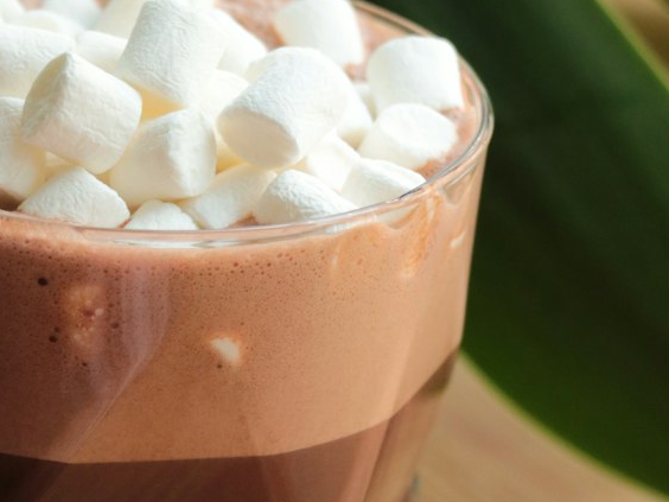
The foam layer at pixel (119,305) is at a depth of 32.8 cm.
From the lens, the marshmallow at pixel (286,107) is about 33.8 cm away.
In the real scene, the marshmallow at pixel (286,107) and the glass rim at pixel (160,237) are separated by 2.5 cm, point to point.
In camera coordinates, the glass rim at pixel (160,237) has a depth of 32.6 cm.
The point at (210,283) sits 32.8 cm from the camera.
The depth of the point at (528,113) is 41.9 cm.
